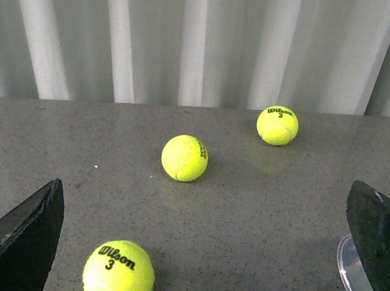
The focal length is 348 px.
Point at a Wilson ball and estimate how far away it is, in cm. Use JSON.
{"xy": [117, 277], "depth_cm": 31.2}
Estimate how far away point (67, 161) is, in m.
0.54
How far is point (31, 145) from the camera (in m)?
0.56
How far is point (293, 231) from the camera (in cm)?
44.2
